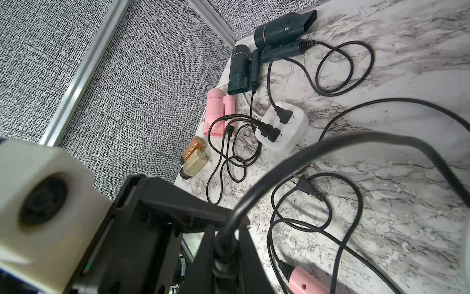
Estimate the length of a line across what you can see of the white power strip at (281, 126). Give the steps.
Real span ≈ 10.1 cm
Edges: (264, 114), (300, 139)
Span in the image = √((300 − 264)² + (139 − 114)²) = 44 px
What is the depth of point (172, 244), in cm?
13.4
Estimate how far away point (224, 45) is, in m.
0.793
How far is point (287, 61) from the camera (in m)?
0.454
